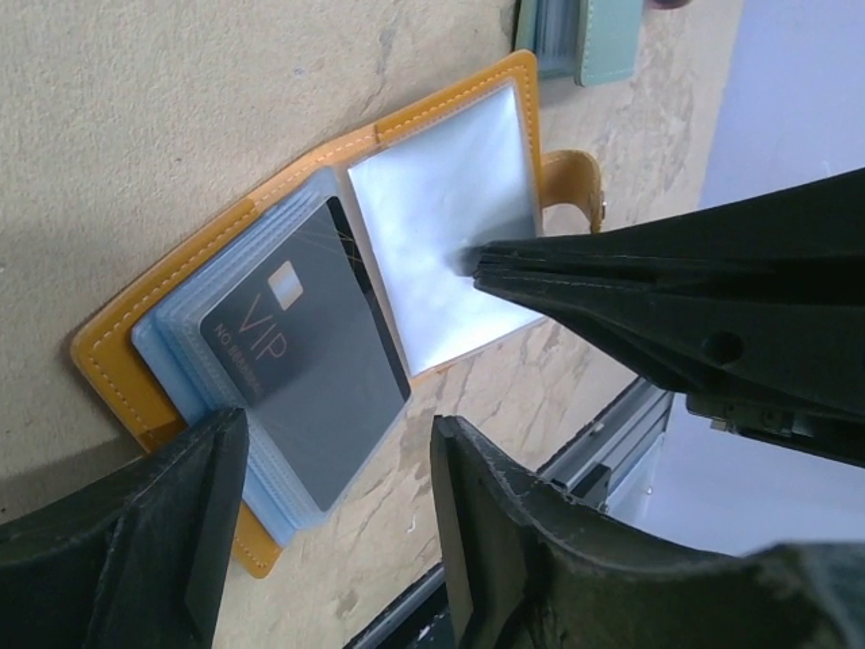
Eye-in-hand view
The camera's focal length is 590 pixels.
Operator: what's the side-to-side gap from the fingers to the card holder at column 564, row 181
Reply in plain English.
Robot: It comes to 7.7 centimetres to the right.
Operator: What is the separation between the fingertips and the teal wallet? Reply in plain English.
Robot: Looks like 16.7 centimetres.
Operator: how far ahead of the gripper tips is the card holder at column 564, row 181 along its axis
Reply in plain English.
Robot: It's 9.5 centimetres.
